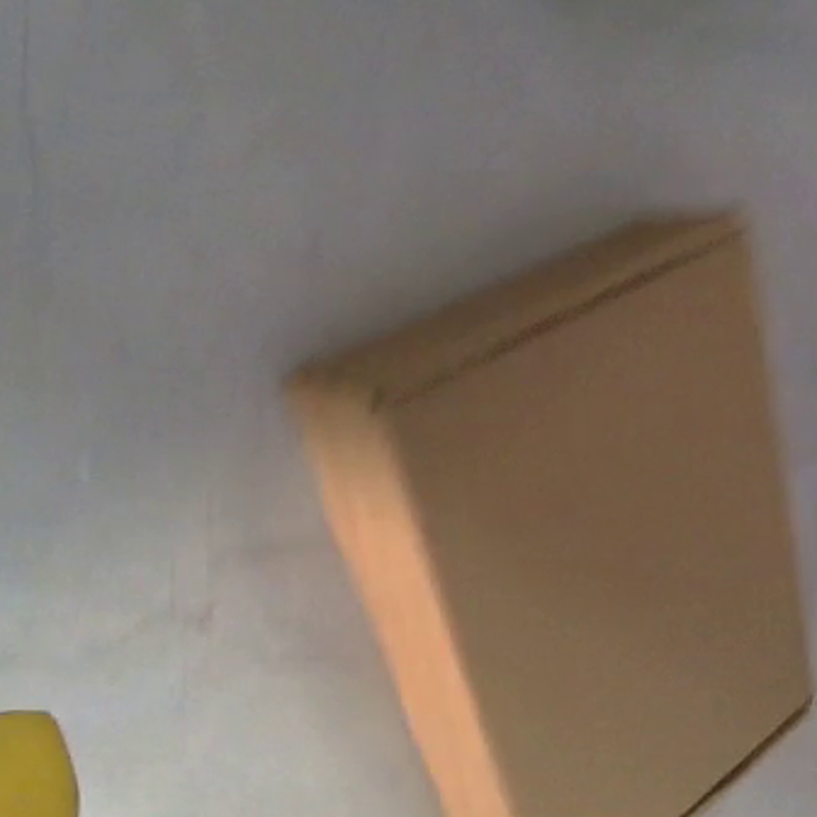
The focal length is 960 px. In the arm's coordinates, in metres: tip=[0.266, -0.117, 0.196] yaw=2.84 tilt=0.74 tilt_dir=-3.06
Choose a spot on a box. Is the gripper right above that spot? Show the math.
Box: pixel (548, 458)
Spot straight below the gripper: (58, 443)
Gap right in the picture ≈ 0.114 m
Gap up in the picture ≈ -0.014 m
Picture right, in the arm's axes = (cos(yaw), sin(yaw)) = (cos(2.84), sin(2.84)) = (-0.955, 0.297)
Picture up, in the arm's axes = (-sin(yaw), cos(yaw)) = (-0.297, -0.955)
Move = gap right × picture right + gap up × picture up = 0.114 × (-0.955, 0.297) + (-0.014) × (-0.297, -0.955) = (-0.105, 0.047) m
New position = tip + move = (0.266, -0.117) + (-0.105, 0.047) = (0.161, -0.070) m
Length of the move = √((-0.105)² + 0.047²) = 0.115 m
Lined up (within 0.02 m)? 0.115 ≥ 0.02, so no
